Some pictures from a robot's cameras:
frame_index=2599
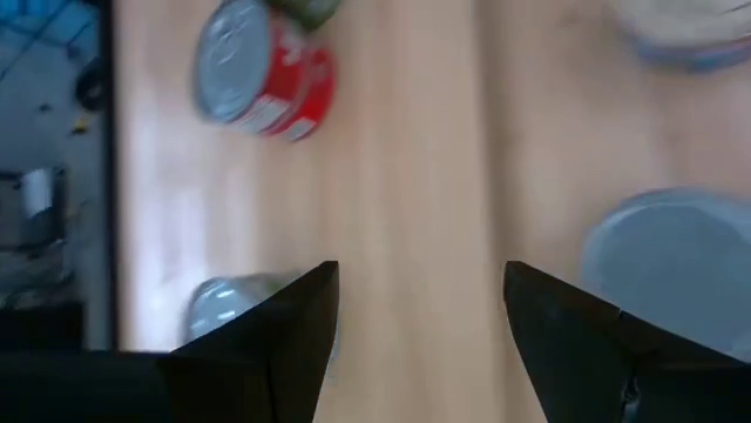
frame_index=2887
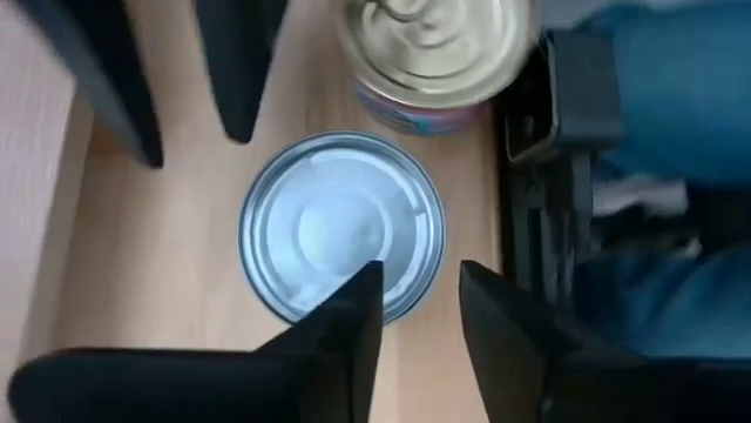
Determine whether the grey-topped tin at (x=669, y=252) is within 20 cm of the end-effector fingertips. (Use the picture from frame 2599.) yes
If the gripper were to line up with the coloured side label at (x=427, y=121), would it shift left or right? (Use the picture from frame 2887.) right
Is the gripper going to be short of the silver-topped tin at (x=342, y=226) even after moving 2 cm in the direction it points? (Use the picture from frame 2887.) yes
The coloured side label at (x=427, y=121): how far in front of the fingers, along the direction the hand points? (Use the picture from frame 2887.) 7.4 cm
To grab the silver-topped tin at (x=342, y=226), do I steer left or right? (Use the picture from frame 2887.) left
